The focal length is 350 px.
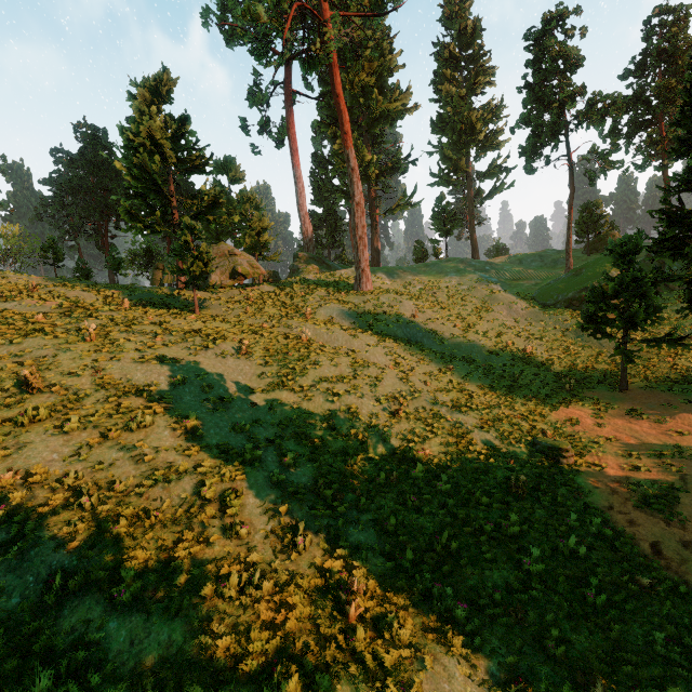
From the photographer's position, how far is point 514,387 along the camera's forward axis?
21297mm

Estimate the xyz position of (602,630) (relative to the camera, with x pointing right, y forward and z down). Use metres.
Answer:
(5.38, 7.25, 5.97)

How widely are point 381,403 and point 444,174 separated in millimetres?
49644

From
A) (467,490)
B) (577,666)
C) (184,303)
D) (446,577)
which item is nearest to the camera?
(577,666)

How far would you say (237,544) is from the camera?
25.4 ft

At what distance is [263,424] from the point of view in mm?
13305

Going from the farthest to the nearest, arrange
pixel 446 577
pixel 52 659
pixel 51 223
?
pixel 51 223 → pixel 446 577 → pixel 52 659

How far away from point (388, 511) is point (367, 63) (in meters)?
56.8

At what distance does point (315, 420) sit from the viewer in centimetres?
1431

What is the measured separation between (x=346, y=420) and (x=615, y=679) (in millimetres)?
10052

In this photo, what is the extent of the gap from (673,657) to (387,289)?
3048 centimetres

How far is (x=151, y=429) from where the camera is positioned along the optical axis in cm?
1035

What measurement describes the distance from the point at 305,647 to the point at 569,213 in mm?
41785

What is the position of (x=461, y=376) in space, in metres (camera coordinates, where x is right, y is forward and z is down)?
(7.00, 21.03, 1.87)

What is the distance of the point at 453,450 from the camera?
13984 millimetres

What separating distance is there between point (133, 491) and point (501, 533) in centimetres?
980

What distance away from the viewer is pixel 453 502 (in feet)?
35.5

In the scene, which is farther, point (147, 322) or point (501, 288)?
point (501, 288)

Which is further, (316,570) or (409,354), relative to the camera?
(409,354)

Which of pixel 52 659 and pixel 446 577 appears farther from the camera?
pixel 446 577

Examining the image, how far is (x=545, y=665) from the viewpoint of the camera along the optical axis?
6.38 metres

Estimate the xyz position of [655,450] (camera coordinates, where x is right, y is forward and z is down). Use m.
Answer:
(12.92, 14.43, 4.35)

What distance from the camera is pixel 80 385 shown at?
11.6 metres
